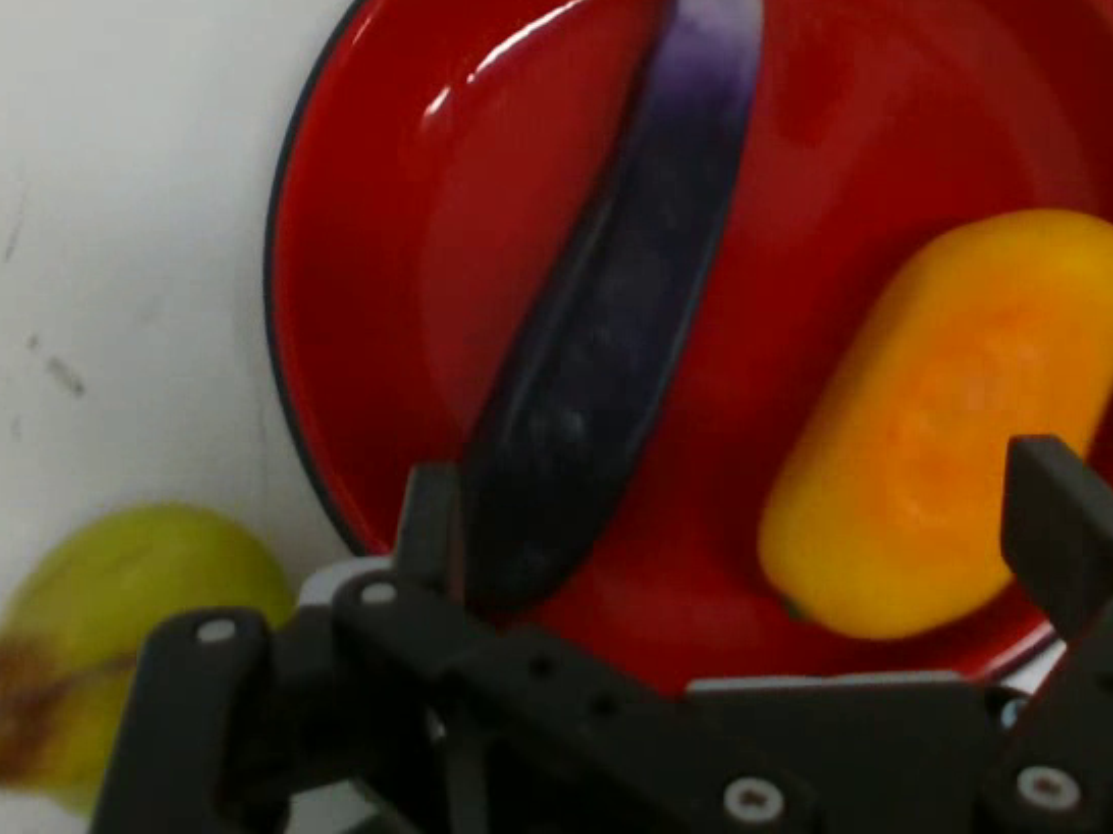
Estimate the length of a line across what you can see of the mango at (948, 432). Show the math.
Real size: about 11.5 cm
Edges: (833, 631), (1076, 213)
Apparent size = sqrt((1076 - 833)^2 + (631 - 213)^2) = 484 px
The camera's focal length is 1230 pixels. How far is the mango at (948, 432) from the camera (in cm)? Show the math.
Distance = focal length * real size / apparent size = 1230 * 11.5 / 484 = 29.2 cm
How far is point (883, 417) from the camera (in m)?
0.284
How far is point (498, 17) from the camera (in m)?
0.347
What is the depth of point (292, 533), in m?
0.337
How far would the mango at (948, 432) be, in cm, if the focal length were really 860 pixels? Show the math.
Distance = focal length * real size / apparent size = 860 * 11.5 / 484 = 20.4 cm
